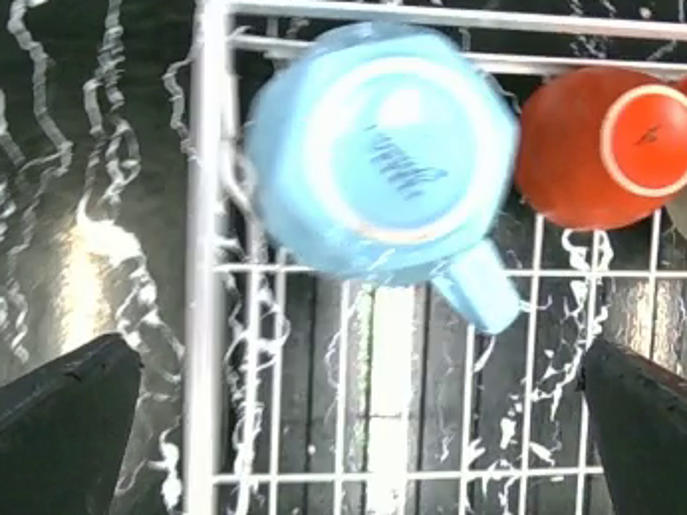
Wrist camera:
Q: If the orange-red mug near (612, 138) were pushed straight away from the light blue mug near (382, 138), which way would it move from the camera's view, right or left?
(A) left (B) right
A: B
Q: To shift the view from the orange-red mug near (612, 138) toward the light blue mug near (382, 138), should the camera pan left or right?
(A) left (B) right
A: A
